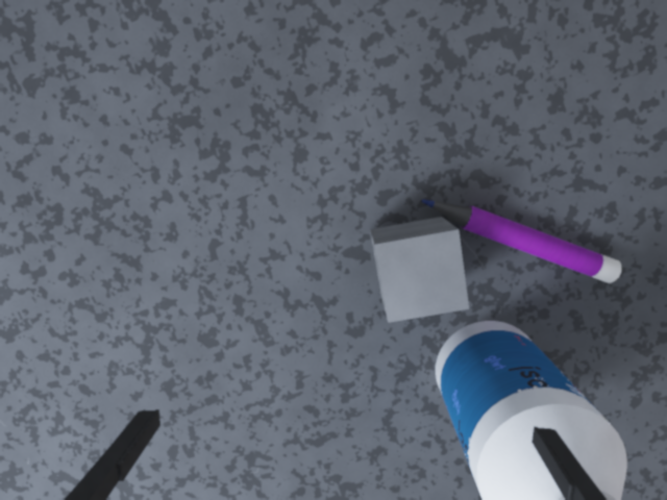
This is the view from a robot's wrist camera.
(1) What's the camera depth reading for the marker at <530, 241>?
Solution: Roughly 10.7in.
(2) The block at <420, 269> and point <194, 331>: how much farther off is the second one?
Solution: 2.2in more distance.
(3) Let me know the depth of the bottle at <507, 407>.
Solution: 8.3in from the camera.
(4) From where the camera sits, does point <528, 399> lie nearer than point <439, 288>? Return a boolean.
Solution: true
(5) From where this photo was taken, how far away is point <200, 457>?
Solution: Roughly 12.7in.
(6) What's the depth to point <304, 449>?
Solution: It's about 12.6in away.
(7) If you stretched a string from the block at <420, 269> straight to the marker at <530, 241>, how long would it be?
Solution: ~2.9in
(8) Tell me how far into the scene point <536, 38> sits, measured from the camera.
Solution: The depth is 10.3in.
